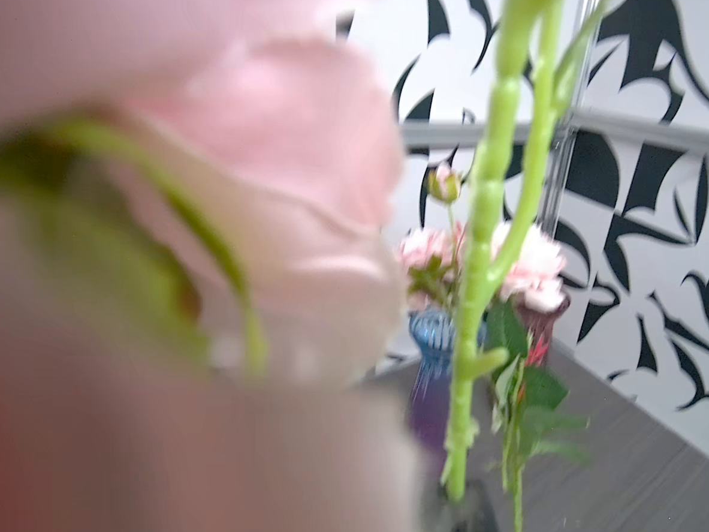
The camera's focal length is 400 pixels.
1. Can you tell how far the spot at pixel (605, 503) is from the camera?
About 49.6 centimetres.
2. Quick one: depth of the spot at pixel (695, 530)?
About 44.7 centimetres.
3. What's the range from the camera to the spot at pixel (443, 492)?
About 8.2 centimetres.
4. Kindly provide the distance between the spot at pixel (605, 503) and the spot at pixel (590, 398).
About 21.3 centimetres.
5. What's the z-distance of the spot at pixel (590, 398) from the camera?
About 67.1 centimetres.
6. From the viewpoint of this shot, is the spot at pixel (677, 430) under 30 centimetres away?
No.
